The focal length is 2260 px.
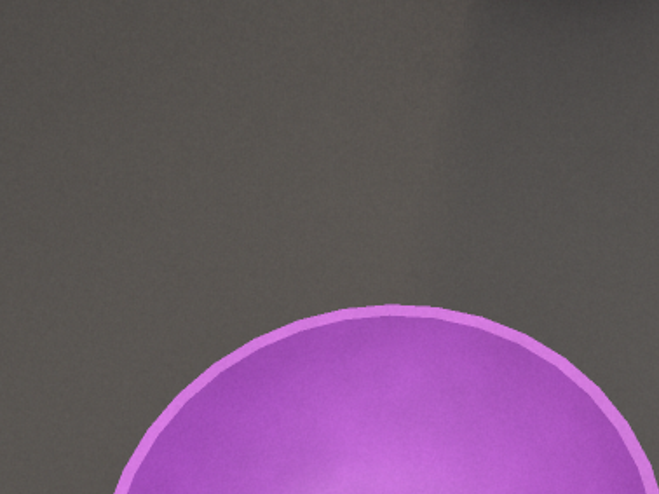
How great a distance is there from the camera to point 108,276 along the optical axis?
59.7cm

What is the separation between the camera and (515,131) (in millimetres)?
604

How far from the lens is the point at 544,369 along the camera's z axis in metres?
0.533

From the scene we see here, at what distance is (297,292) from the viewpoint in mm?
588

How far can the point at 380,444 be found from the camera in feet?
1.818

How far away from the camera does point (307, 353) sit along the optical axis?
1.796 ft

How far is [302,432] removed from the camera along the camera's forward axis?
553mm
